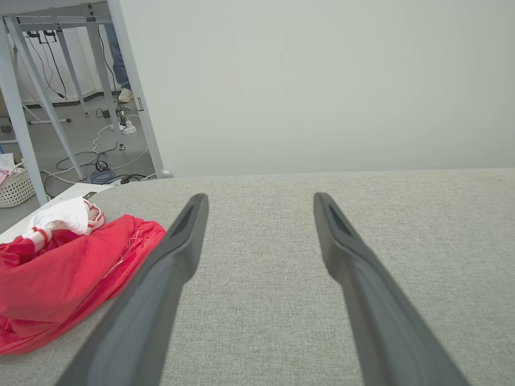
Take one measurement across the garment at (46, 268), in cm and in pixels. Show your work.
Real size ≈ 9.5 cm
Edges: (20, 235), (86, 316)
Apparent size = √((86 − 20)² + (316 − 235)²) = 104 px
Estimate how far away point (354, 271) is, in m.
0.071
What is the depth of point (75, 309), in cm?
23.7
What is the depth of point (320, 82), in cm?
60.0
